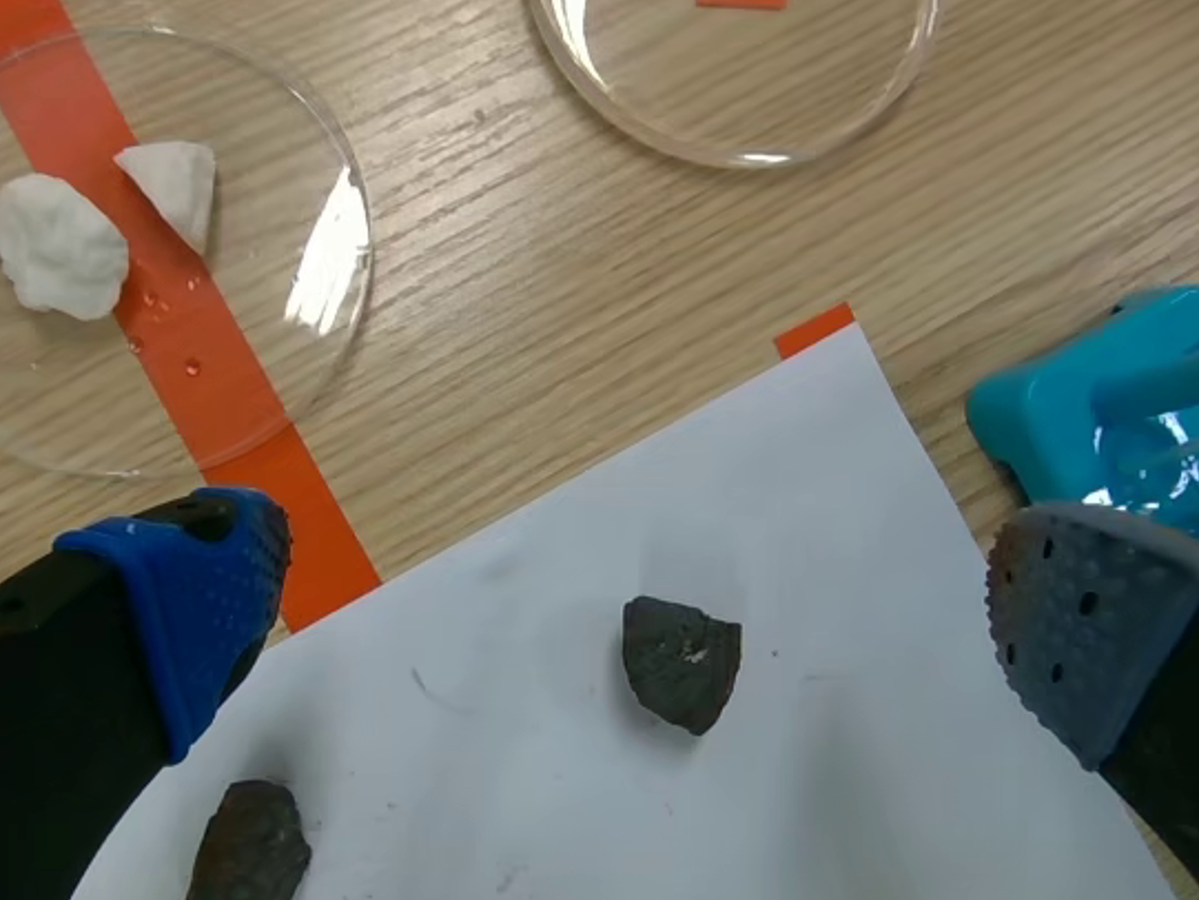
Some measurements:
To pick up the dark mineral at [681, 661], how wide is it across?
Answer:
2.3 cm
